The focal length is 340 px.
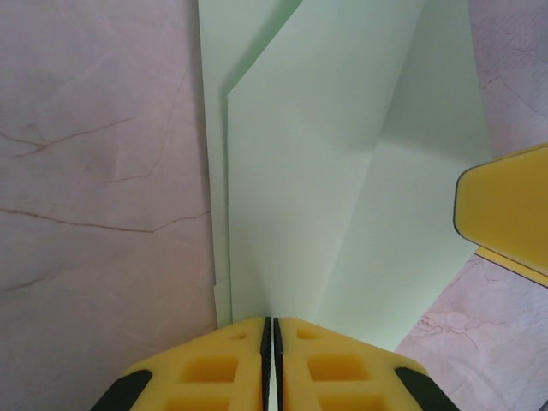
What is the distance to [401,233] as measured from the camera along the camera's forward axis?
0.12 metres

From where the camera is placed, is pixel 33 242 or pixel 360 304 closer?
pixel 33 242

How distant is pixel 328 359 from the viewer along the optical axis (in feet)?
0.23

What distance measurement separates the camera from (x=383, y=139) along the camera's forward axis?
0.11m

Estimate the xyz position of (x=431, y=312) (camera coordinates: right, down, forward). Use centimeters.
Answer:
(7.2, 4.7, 14.8)

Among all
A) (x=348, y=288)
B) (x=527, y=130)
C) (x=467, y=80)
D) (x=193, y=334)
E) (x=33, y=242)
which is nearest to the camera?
(x=33, y=242)

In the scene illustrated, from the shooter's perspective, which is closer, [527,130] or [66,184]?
[66,184]

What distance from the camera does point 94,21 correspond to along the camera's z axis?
0.199 feet

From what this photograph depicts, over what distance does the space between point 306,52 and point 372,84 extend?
0.03 meters

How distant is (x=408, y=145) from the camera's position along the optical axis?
0.11 m

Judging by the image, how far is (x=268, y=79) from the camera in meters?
0.08

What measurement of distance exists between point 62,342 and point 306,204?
65 mm

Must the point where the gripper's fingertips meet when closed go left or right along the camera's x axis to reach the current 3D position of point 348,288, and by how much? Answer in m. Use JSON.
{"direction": "right", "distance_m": 0.025}

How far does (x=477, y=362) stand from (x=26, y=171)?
225mm

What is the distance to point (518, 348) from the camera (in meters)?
0.22

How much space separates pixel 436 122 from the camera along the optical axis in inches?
4.85

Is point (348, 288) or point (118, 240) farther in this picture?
point (348, 288)

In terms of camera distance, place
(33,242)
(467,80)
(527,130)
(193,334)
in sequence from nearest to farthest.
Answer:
(33,242) < (193,334) < (467,80) < (527,130)

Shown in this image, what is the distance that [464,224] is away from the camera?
0.07m

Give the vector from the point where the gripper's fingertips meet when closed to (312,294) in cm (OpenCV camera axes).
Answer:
(1.2, -0.9, 0.8)

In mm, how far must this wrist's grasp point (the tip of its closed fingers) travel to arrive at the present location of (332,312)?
25

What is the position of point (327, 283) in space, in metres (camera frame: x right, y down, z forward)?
(0.018, 0.024, 0.105)

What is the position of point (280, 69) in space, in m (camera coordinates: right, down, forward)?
(0.003, -0.033, 0.082)

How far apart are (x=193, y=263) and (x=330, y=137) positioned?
50mm

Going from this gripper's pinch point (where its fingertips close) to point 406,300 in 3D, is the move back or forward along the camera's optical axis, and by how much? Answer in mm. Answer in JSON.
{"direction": "forward", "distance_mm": 35}

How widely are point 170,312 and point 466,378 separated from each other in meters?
0.18

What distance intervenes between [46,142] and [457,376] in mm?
207
